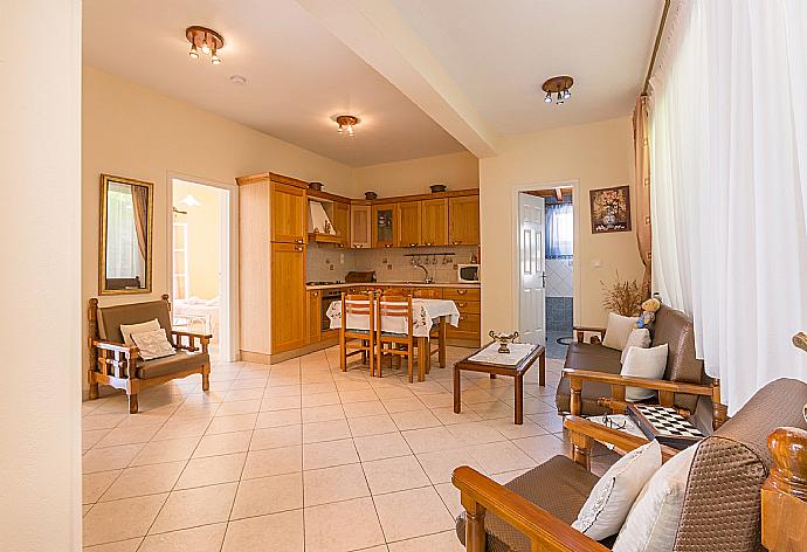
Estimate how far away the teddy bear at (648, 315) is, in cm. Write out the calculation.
Edge pixels: (654, 297), (640, 328)
True span: about 28.1 cm
Apparent span = sqrt((654 - 640)^2 + (328 - 297)^2) = 34 px
Focal length: about 420 px
Distance = focal length * true span / apparent span = 420 * 28.1 / 34 = 347.1 cm
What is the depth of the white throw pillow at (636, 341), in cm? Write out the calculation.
Edge pixels: (648, 328), (621, 363)
True span: about 31.9 cm
Apparent span = sqrt((648 - 621)^2 + (363 - 328)^2) = 44 px
Distance = focal length * true span / apparent span = 420 * 31.9 / 44 = 304.5 cm
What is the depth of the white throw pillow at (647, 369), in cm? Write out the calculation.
Edge pixels: (636, 346), (636, 401)
True span: about 32.5 cm
Apparent span = 401 - 346 = 55 px
Distance = focal length * true span / apparent span = 420 * 32.5 / 55 = 248.2 cm
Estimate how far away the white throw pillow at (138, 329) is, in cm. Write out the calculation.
Edge pixels: (121, 334), (160, 327)
True span: about 37.1 cm
Apparent span = sqrt((160 - 121)^2 + (334 - 327)^2) = 40 px
Distance = focal length * true span / apparent span = 420 * 37.1 / 40 = 389.6 cm
